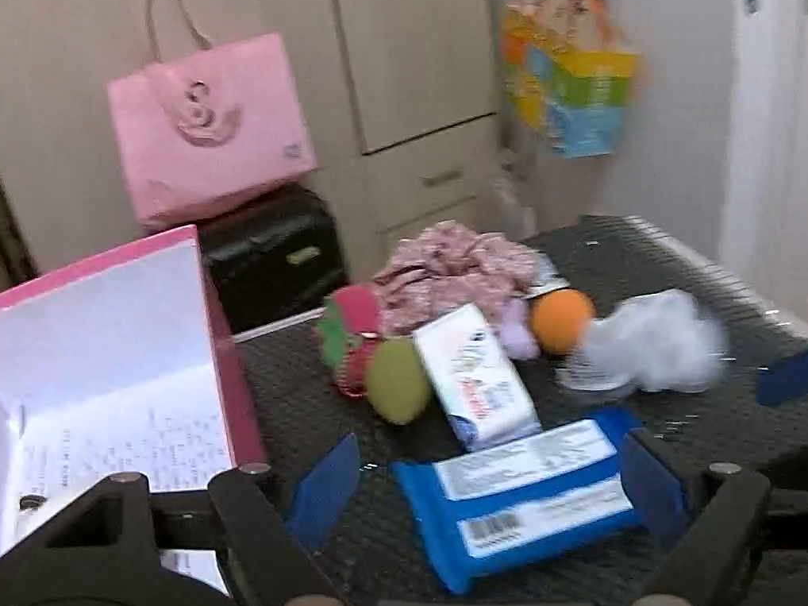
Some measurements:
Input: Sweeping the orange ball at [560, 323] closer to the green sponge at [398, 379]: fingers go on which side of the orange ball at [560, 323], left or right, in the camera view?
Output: right
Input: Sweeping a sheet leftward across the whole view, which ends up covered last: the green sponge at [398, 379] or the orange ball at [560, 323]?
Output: the green sponge
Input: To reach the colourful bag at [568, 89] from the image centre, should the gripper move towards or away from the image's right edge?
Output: towards
